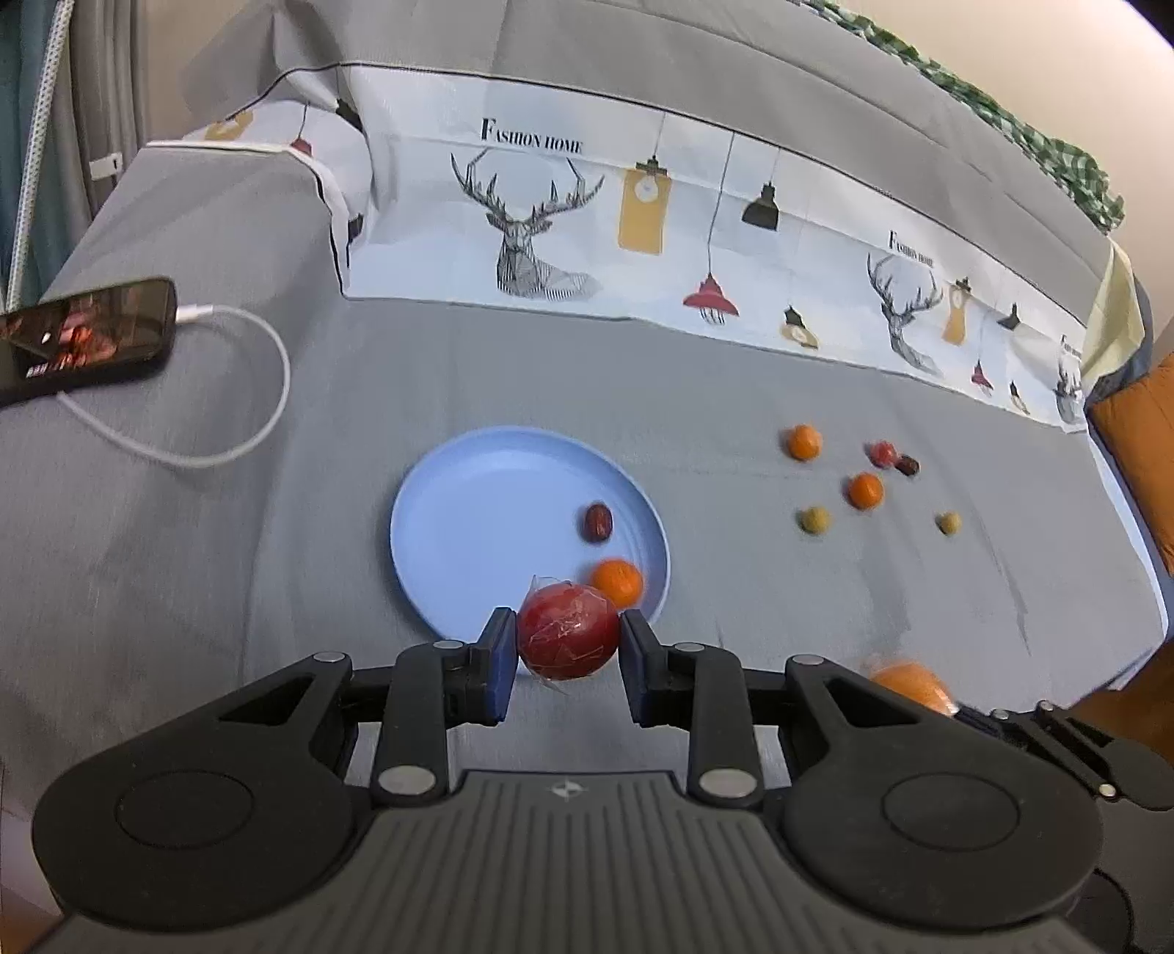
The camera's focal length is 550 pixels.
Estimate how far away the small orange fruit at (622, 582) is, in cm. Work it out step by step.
True size ≈ 3.7 cm
Opposite edges: (599, 563), (640, 598)
Apparent size = √((640 − 599)² + (598 − 563)²) = 54 px
Depth = focal length × true size ÷ apparent size = 550 × 3.7 ÷ 54 = 37.7 cm
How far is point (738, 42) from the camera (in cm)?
48.8
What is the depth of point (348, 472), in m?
0.391
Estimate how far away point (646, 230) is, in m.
0.627
